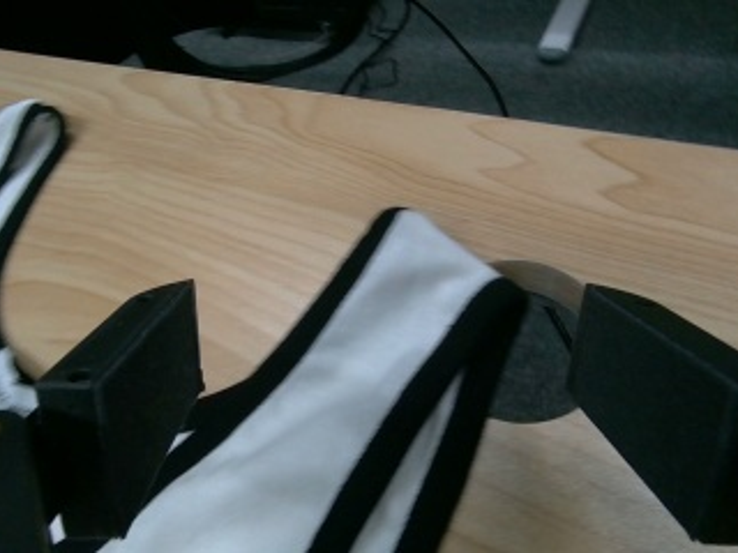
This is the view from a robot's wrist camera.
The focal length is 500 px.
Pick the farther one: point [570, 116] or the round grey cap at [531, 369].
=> point [570, 116]
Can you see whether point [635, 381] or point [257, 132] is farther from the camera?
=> point [257, 132]
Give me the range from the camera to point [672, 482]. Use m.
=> 0.075 m
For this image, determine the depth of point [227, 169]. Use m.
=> 0.206 m
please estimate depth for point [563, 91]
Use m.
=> 1.234 m
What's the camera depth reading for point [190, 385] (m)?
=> 0.093 m
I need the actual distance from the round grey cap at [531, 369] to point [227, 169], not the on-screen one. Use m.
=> 0.142 m
